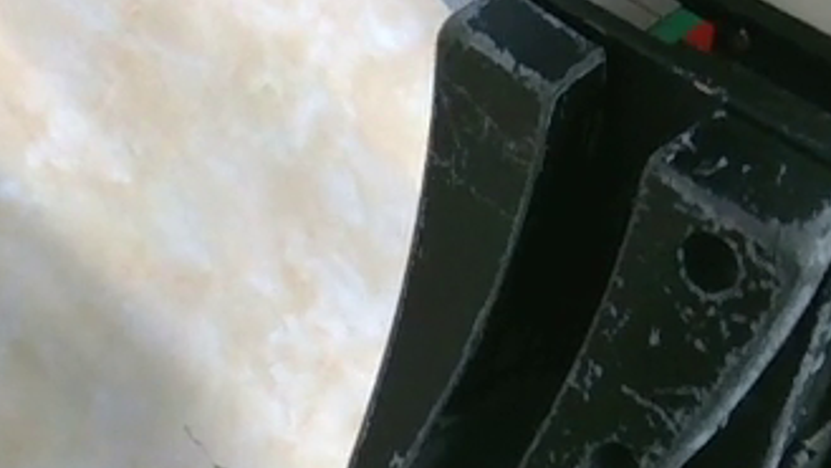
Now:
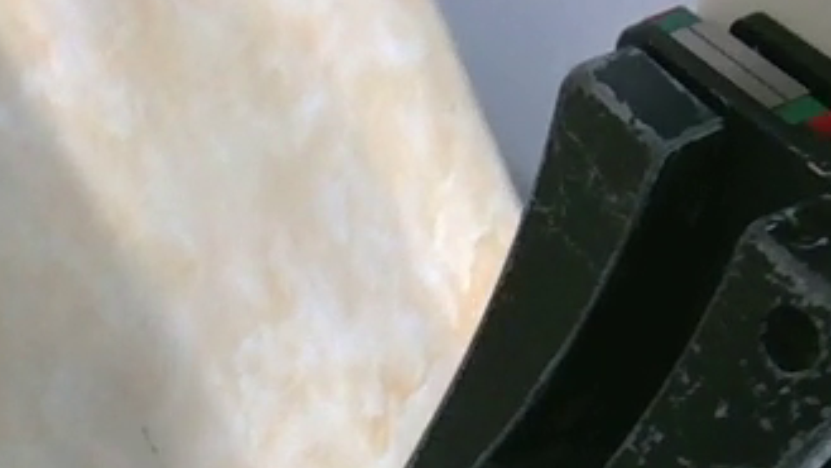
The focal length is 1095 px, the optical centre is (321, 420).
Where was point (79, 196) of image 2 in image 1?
[93, 240]
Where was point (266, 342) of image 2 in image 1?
[293, 331]
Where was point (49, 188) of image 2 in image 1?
[64, 239]
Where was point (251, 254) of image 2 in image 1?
[266, 255]
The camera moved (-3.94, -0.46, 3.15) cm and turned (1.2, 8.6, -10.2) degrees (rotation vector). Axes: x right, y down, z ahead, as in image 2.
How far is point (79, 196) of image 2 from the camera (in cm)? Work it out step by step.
Match in image 1: (93, 240)
Lens distortion: small
With the camera's turn undone = (93, 240) rotated by (-1.2, -8.6, 10.2) degrees = (-48, 203)
Shift in x = -48 − 79 = -127 px
Pixels from centre = -48 − 321 = -369 px
Depth = (focal length × move right − pixels from centre × move ahead) / shift = (1095 × (-3.94) − (-369) × 3.15) / (-127) = (-4314.3 − (-1162.35)) / (-127) = -3151.95 / (-127) = 24.8 cm
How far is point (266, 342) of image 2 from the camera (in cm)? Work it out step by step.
Match in image 1: (293, 331)
Lens distortion: small
With the camera's turn undone = (293, 331) rotated by (-1.2, -8.6, 10.2) degrees = (142, 335)
Shift in x = 142 − 266 = -124 px
Pixels from centre = 142 − 321 = -179 px
Depth = (focal length × move right − pixels from centre × move ahead) / shift = (1095 × (-3.94) − (-179) × 3.15) / (-124) = (-4314.3 − (-563.85)) / (-124) = -3750.45 / (-124) = 30.2 cm
